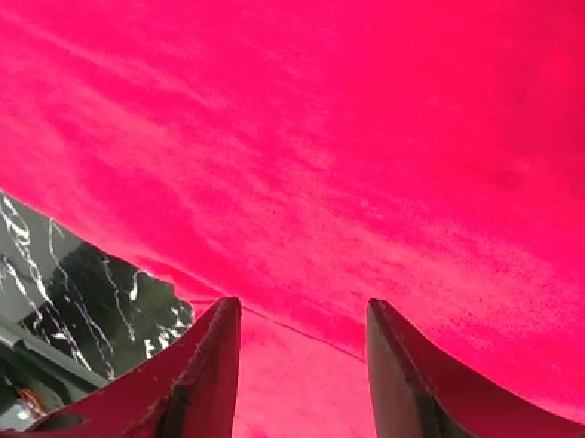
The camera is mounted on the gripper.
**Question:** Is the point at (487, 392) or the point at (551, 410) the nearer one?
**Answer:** the point at (487, 392)

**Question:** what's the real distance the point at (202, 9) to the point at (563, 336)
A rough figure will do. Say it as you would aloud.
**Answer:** fifteen centimetres

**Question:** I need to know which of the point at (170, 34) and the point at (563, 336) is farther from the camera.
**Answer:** the point at (170, 34)

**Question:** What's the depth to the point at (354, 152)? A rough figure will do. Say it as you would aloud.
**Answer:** eighteen centimetres

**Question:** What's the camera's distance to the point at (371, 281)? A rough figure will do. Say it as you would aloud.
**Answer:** twenty centimetres

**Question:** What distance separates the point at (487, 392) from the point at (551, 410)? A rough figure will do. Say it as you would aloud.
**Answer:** twelve centimetres

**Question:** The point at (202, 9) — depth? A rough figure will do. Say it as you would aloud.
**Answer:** eighteen centimetres

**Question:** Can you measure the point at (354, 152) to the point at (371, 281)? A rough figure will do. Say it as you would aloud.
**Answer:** five centimetres

